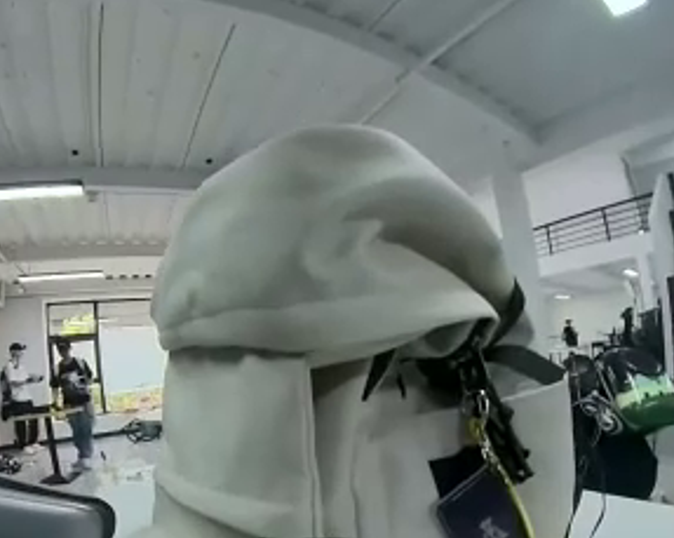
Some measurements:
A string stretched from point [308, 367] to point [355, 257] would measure 5.5 cm.
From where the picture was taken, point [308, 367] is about 15.7 cm away.
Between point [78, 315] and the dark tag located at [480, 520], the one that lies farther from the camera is point [78, 315].
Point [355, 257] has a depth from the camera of 16.3 cm.
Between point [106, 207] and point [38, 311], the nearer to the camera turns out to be point [106, 207].
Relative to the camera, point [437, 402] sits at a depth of 22.1 cm.
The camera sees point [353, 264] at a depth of 16.2 cm.
